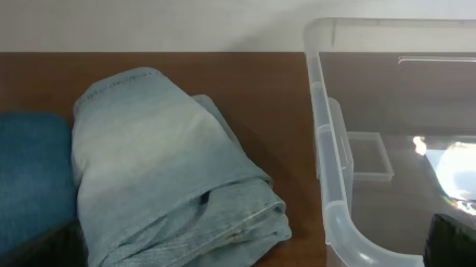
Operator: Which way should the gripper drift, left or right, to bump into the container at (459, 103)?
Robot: right
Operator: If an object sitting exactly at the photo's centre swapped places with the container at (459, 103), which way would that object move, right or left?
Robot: right
